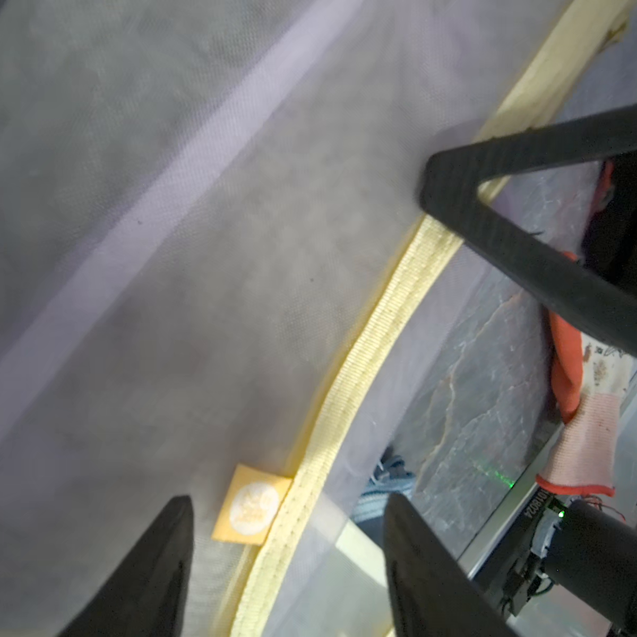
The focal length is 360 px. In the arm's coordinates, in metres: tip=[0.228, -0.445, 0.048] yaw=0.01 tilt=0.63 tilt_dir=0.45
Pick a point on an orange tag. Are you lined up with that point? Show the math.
Orange tag: pixel (256, 494)
Spot straight below the gripper: (231, 459)
Gap right in the picture ≈ 0.008 m
Gap up in the picture ≈ -0.015 m
Picture right, in the arm's axes = (cos(yaw), sin(yaw)) = (cos(0.01), sin(0.01)) = (1.000, 0.010)
Picture up, in the arm's axes = (-sin(yaw), cos(yaw)) = (-0.010, 1.000)
Move = gap right * picture right + gap up * picture up = 0.008 * (1.000, 0.010) + (-0.015) * (-0.010, 1.000) = (0.008, -0.015) m
Goal = tip + move = (0.228, -0.445) + (0.008, -0.015) = (0.236, -0.460) m
Length of the move = sqrt(0.008^2 + (-0.015)^2) = 0.017 m
Lined up (within 0.02 m)? 0.017 < 0.02, so yes
